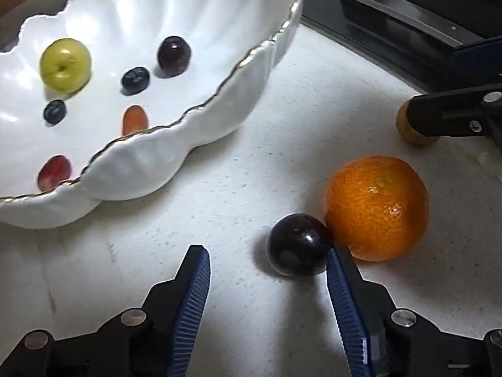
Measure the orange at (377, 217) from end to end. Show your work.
Actual size ≈ 4.3 cm
Edges: (377, 155), (377, 261)
Size in the image = 261 - 155 = 106 px
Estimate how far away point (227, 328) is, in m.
0.134
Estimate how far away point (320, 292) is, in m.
0.137
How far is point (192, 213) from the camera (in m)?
0.173
